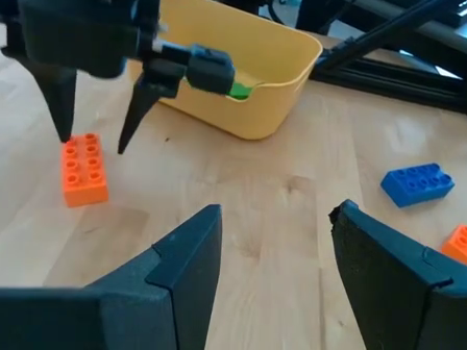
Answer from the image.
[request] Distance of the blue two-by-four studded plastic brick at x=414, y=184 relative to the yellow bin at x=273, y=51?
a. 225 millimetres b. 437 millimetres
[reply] a
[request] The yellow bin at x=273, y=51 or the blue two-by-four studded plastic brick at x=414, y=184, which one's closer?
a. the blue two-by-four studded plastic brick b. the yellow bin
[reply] a
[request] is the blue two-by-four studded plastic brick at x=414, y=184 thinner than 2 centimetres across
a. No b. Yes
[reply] a
